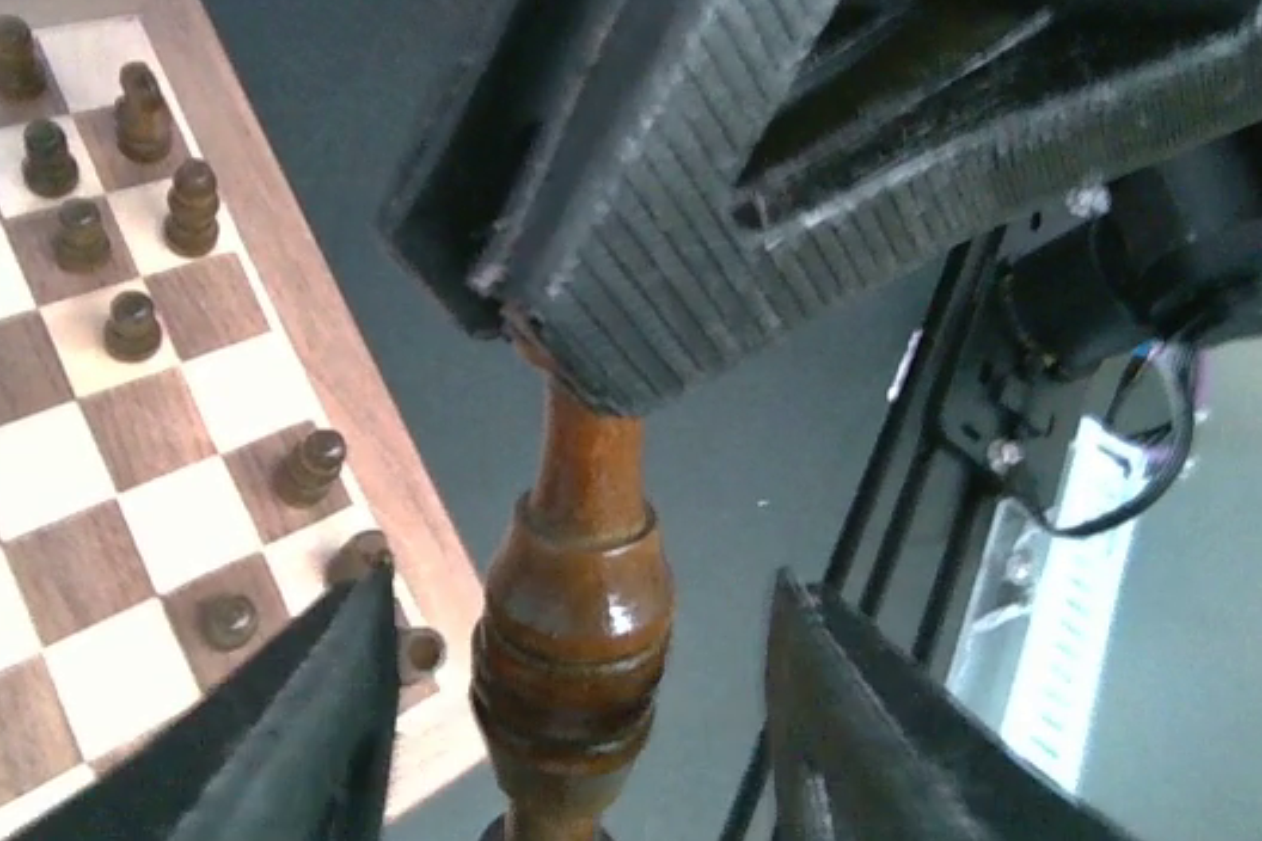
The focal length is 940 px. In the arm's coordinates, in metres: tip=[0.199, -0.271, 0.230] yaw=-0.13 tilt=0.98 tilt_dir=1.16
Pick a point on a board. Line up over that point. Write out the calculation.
Board: pixel (34, 502)
Going straight down, the gripper lands at: (583, 630)
Gap right in the picture ≈ -0.082 m
Gap up in the picture ≈ 0.053 m
Picture right, in the arm's axes = (cos(yaw), sin(yaw)) = (cos(-0.13), sin(-0.13)) = (0.992, -0.130)
Picture up, in the arm's axes = (-sin(yaw), cos(yaw)) = (0.130, 0.992)
Move = gap right × picture right + gap up × picture up = -0.082 × (0.992, -0.130) + 0.053 × (0.130, 0.992) = (-0.074, 0.063) m
New position = tip + move = (0.199, -0.271) + (-0.074, 0.063) = (0.125, -0.208) m
Distance to move = √((-0.074)² + 0.063²) = 0.097 m
Lined up before moving (within 0.02 m)? 0.097 ≥ 0.02, so no
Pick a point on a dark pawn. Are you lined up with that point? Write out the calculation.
Dark pawn: pixel (51, 170)
Going straight down, the gripper lands at: (583, 630)
Gap right in the picture ≈ -0.099 m
Gap up in the picture ≈ 0.147 m
Picture right, in the arm's axes = (cos(yaw), sin(yaw)) = (cos(-0.13), sin(-0.13)) = (0.992, -0.130)
Picture up, in the arm's axes = (-sin(yaw), cos(yaw)) = (0.130, 0.992)
Move = gap right × picture right + gap up × picture up = -0.099 × (0.992, -0.130) + 0.147 × (0.130, 0.992) = (-0.079, 0.159) m
New position = tip + move = (0.199, -0.271) + (-0.079, 0.159) = (0.120, -0.112) m
Distance to move = √((-0.079)² + 0.159²) = 0.178 m
Lined up (within 0.02 m)? 0.178 ≥ 0.02, so no
